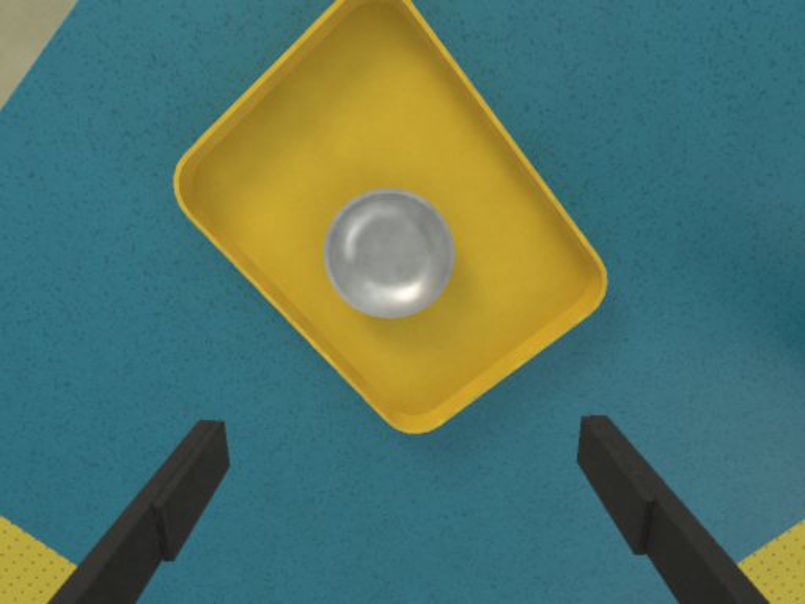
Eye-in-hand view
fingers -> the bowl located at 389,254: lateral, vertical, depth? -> Expressed in the hand's own frame, the displacement to the bowl located at 389,254 is 0.009 m to the left, 0.011 m up and 0.221 m forward.
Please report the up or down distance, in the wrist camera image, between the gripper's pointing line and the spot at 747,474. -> In the end effector frame, the vertical misalignment between the approach axis and the spot at 747,474 is 0.179 m down.
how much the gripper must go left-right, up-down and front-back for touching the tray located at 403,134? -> Your fingertips get to the tray located at 403,134 if you move the hand 0.001 m to the right, 0.092 m up and 0.224 m forward.
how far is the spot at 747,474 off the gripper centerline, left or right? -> In the left-right direction, the spot at 747,474 is displaced from the claw by 0.294 m to the right.
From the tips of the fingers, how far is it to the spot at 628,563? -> Straight-line range from the fingertips to the spot at 628,563: 0.413 m.
